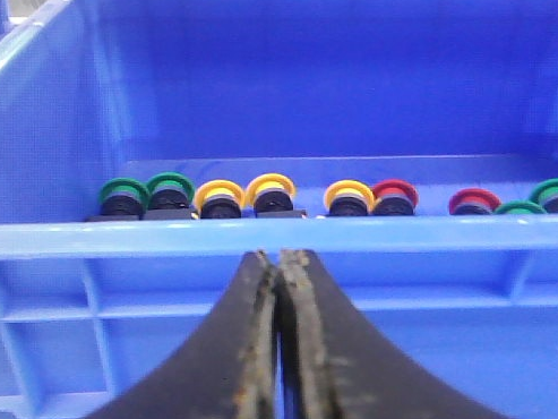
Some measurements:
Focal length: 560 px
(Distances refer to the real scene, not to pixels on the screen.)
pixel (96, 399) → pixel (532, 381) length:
160 mm
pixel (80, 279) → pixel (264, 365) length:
109 mm
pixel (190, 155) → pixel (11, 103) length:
223 mm
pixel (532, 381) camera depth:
219 mm
